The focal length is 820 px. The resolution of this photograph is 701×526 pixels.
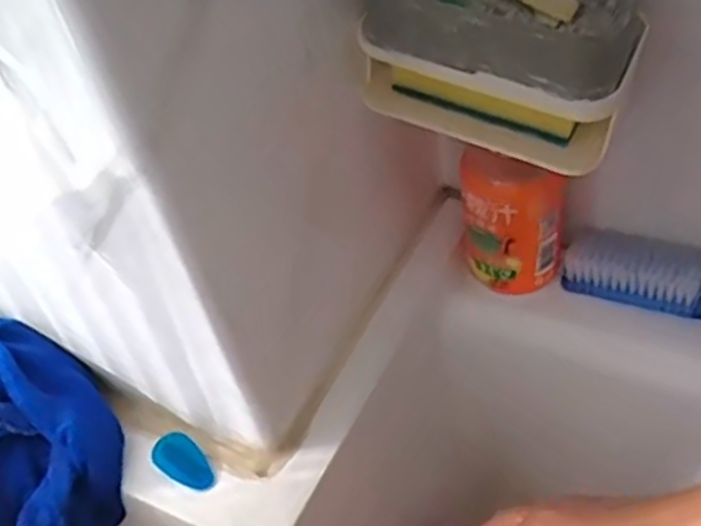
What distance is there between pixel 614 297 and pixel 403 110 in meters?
0.199

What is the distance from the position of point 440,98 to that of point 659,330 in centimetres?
21.2

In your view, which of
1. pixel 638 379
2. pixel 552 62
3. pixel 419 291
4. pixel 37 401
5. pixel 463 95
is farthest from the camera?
pixel 419 291

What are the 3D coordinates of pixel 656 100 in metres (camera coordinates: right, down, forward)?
(0.180, -0.096, 0.464)

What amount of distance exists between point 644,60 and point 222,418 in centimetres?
30.9

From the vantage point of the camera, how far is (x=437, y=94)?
0.418m

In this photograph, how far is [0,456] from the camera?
1.498ft

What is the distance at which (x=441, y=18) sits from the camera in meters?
0.365

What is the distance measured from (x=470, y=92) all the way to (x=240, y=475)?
239mm

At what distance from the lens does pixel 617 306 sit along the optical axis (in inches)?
20.36

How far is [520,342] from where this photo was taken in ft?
1.783

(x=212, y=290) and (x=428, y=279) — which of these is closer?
(x=212, y=290)

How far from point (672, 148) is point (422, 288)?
7.40 inches

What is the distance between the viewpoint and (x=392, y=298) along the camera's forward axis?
55.1cm

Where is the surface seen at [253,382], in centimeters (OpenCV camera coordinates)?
(-4.8, 6.0, 41.9)

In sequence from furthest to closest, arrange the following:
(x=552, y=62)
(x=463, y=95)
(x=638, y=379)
(x=638, y=379) > (x=463, y=95) > (x=552, y=62)

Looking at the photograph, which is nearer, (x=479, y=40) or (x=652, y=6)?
(x=479, y=40)

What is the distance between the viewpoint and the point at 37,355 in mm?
481

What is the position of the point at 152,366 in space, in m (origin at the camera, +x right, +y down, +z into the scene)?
(-0.104, 0.055, 0.449)

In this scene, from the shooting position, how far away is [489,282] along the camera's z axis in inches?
21.04

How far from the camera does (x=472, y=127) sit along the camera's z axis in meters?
0.415

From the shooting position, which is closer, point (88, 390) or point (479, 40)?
point (479, 40)

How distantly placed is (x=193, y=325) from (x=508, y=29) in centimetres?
19.7
